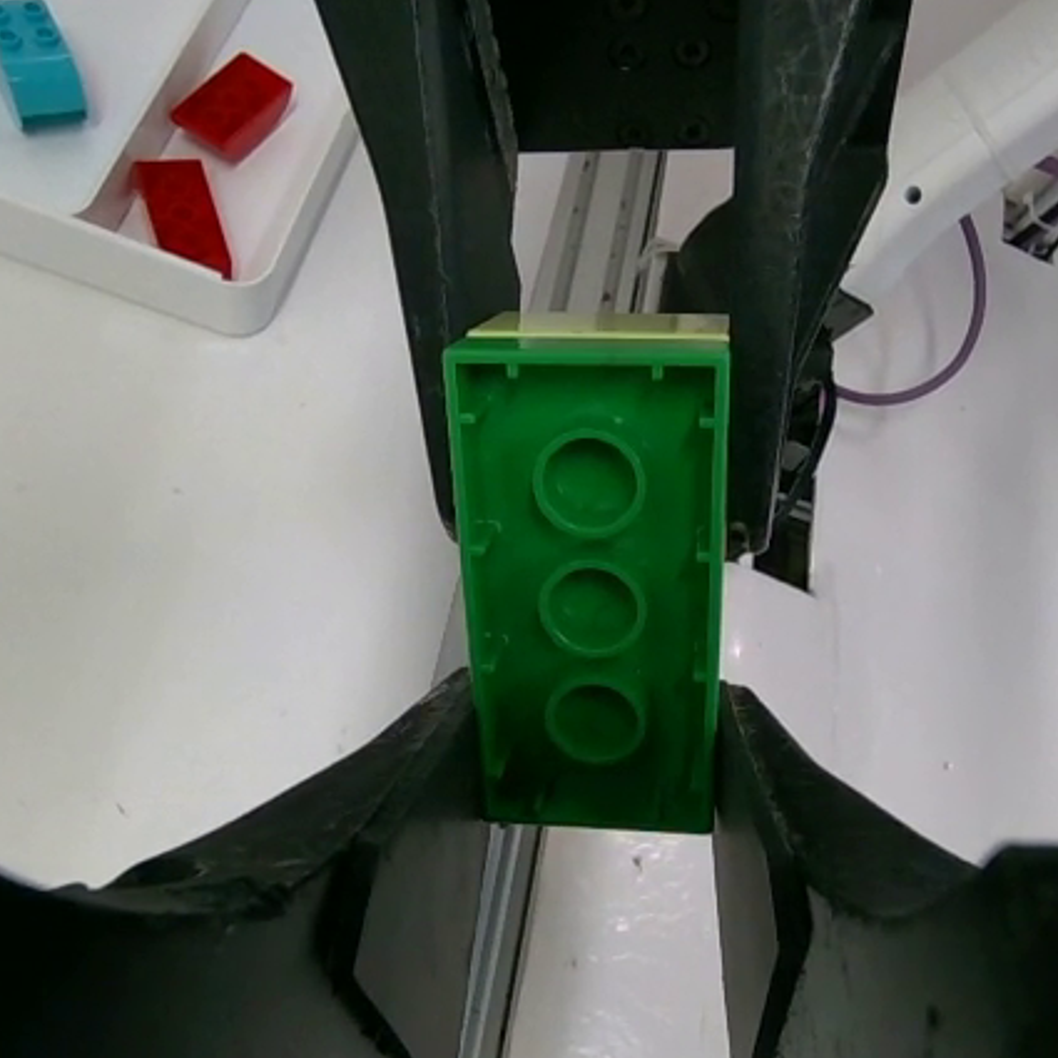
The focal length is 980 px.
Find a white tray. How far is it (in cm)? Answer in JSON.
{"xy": [38, 190], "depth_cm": 47.7}
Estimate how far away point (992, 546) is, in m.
0.627
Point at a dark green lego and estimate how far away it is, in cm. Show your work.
Location: (586, 421)
Opposite edges: (465, 570), (721, 575)
Apparent size = sqrt((721 - 465)^2 + (575 - 570)^2) = 256 px
Actual size: about 3.3 cm
Distance = focal length * actual size / apparent size = 980 * 3.3 / 256 = 12.6 cm
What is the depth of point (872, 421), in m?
0.629
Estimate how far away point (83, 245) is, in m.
0.445
